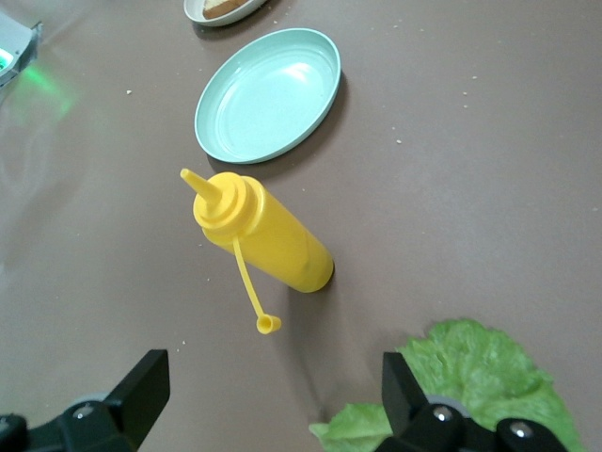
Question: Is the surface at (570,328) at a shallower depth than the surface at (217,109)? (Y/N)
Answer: Y

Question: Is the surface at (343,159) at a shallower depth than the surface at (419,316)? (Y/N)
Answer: N

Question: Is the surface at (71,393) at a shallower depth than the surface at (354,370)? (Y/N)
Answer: N

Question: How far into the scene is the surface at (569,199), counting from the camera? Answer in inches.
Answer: about 10.9 inches

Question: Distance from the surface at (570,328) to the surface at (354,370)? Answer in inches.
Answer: about 6.1 inches

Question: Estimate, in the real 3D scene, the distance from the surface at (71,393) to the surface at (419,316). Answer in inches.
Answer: about 15.3 inches

